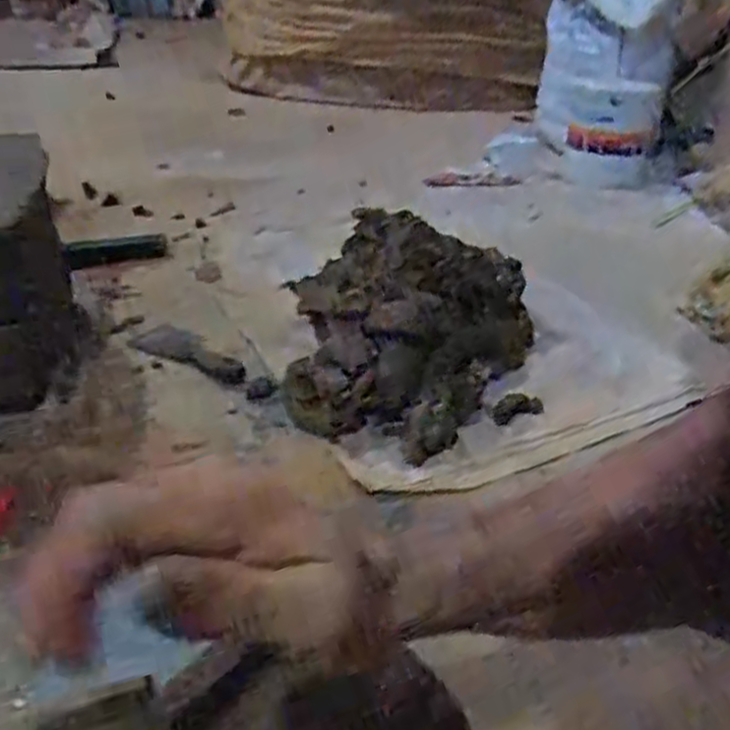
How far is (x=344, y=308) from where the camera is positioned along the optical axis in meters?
0.887

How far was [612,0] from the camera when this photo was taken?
1447 mm

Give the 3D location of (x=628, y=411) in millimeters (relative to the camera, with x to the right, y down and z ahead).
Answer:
(291, 52, 859)

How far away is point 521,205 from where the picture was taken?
1511 millimetres

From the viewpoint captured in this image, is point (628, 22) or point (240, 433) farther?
point (628, 22)

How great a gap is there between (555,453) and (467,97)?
150.8 cm

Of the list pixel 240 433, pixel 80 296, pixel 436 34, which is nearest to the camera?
pixel 240 433

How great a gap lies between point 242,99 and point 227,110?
0.047 m

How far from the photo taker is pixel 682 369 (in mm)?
917

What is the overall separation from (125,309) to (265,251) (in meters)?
0.304

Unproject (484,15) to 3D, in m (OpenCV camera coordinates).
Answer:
(0.310, -0.908, 1.999)

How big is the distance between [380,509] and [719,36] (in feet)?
4.364

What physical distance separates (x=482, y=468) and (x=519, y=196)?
2.847 ft

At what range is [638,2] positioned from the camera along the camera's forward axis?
142.4 cm

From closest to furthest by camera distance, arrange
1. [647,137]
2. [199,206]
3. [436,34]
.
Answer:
1. [199,206]
2. [647,137]
3. [436,34]

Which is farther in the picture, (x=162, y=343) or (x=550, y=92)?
(x=550, y=92)

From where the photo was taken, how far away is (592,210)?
150.7 cm

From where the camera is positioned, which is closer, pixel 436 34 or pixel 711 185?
pixel 711 185

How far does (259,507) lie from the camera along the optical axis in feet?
2.425

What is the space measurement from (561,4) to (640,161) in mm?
349

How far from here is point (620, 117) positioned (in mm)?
1500

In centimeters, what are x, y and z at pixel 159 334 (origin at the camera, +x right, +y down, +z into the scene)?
(-25.2, -3.8, 97.6)

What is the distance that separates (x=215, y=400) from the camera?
868mm
